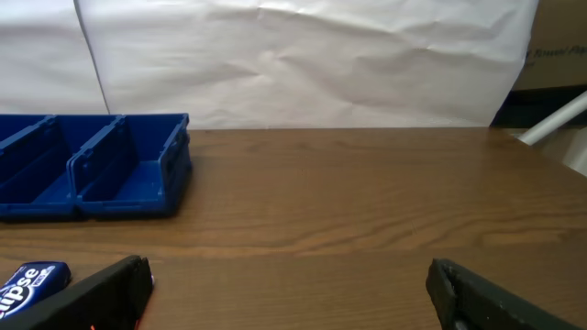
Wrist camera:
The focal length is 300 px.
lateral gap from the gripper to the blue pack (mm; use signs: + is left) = 222
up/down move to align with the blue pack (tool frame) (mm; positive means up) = -136
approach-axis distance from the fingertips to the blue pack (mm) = 107
